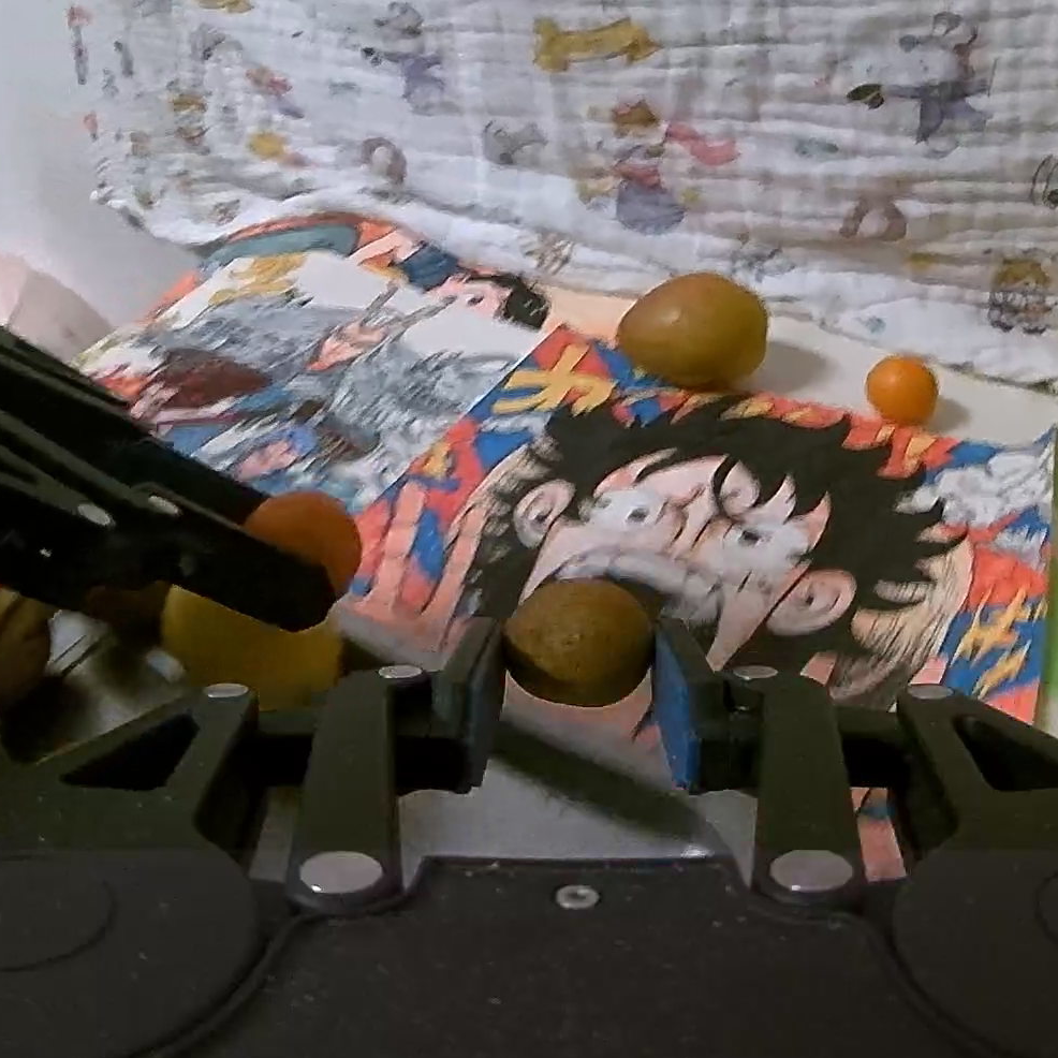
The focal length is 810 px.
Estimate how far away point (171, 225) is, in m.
0.636
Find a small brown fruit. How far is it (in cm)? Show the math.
Pixel: (581, 640)
Edge pixels: (579, 579), (579, 706)
Span in the image = 706 - 579 = 127 px
True span ~ 2.3 cm
Depth = focal length * true span / span in the image = 810 * 2.3 / 127 = 14.7 cm
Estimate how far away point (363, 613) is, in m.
0.263
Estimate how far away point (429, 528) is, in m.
0.316
